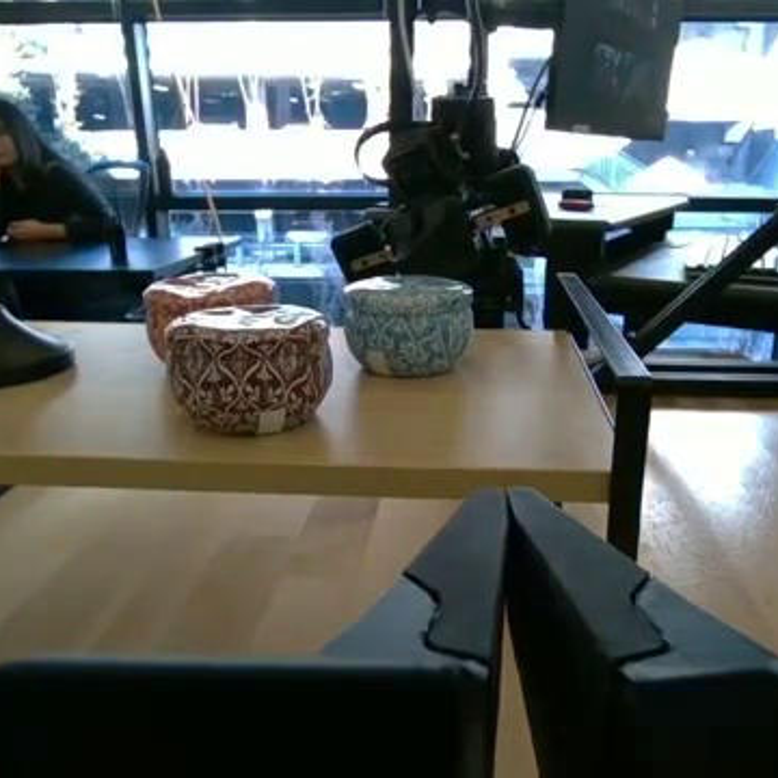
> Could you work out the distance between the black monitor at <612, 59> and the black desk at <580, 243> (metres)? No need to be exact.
Best guess: 0.36 m.
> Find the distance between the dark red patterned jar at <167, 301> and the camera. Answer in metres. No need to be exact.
The camera is 0.32 m from the dark red patterned jar at <167, 301>.
